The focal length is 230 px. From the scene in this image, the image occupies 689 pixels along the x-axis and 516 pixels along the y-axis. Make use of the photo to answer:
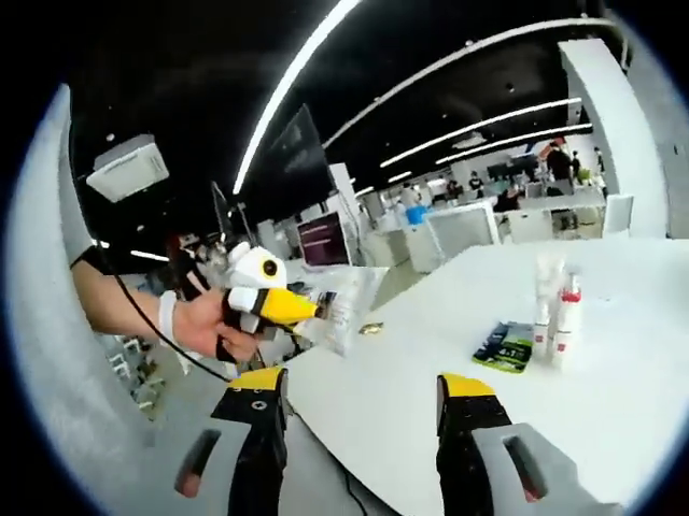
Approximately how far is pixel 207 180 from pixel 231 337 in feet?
13.074

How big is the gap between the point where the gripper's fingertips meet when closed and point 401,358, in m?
0.379

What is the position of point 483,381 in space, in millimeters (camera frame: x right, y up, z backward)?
(214, -193, -315)

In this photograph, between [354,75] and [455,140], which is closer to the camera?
[354,75]

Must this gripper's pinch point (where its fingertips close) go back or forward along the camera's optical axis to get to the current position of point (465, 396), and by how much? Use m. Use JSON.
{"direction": "back", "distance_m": 0.048}

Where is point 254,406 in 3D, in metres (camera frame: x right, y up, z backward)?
(-0.040, -0.052, -0.068)

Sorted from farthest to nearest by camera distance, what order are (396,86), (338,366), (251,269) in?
1. (396,86)
2. (338,366)
3. (251,269)

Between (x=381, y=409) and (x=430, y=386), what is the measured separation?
9.5 cm

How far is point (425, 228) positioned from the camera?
2.904 meters

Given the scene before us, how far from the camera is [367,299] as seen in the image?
14.2cm

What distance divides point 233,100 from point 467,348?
111.08 inches

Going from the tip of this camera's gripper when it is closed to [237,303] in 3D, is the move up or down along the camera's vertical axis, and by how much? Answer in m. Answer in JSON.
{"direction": "up", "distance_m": 0.024}

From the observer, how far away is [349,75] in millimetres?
1954

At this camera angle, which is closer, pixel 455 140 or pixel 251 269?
pixel 251 269

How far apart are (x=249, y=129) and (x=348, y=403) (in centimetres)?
318.1

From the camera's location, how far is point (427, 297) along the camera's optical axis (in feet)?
2.417

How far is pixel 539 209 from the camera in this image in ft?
5.719

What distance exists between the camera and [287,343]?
1855mm

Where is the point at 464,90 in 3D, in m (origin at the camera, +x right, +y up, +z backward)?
(1.721, 2.919, -2.567)

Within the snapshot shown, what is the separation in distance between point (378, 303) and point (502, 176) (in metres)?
4.229

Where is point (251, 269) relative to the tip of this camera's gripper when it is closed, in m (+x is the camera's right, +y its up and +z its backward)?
(-0.136, 0.055, -0.116)

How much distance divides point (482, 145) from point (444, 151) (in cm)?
102.2

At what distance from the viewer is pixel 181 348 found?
21.6 cm

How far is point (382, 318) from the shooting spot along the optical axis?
0.692 meters

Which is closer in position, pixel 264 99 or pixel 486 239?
pixel 486 239

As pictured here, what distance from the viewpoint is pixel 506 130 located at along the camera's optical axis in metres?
3.867

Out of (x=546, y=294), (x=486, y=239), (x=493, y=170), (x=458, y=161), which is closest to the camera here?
(x=546, y=294)
